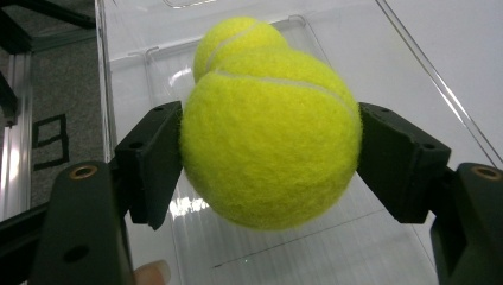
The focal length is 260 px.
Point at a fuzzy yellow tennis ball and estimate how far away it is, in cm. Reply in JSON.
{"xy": [269, 139], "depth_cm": 8.0}
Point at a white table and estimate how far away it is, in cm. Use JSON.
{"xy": [451, 40], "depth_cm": 22.7}
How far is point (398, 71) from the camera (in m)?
0.213
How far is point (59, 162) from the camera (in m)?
0.906
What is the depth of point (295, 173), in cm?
8.2
